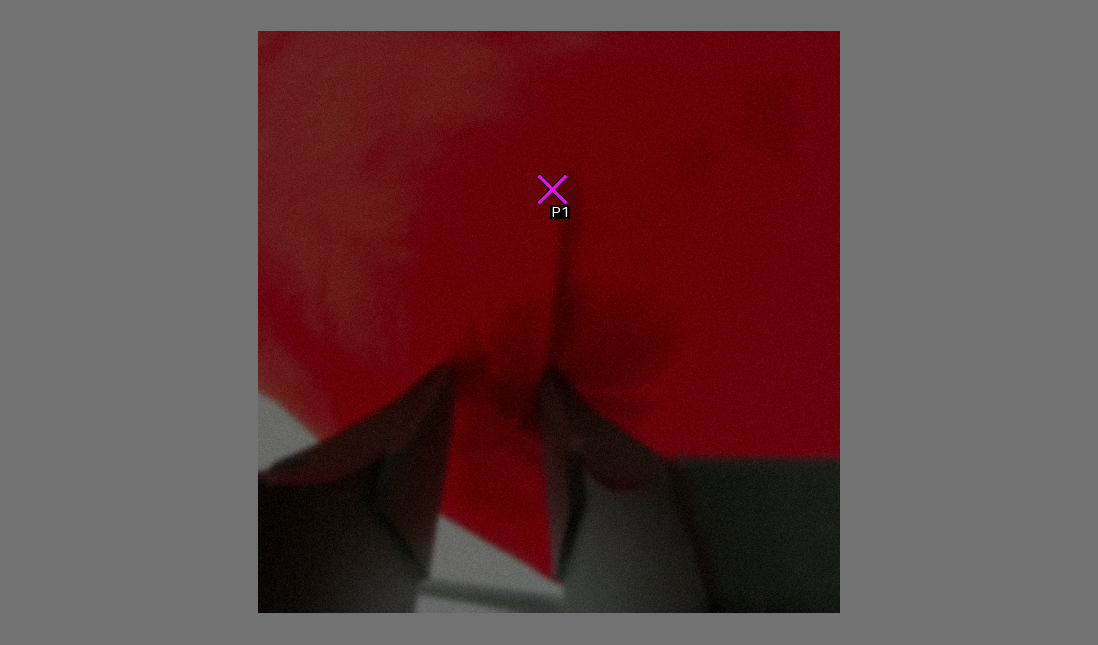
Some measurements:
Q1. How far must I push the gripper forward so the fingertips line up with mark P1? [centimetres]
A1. 2.2 centimeters ahead.

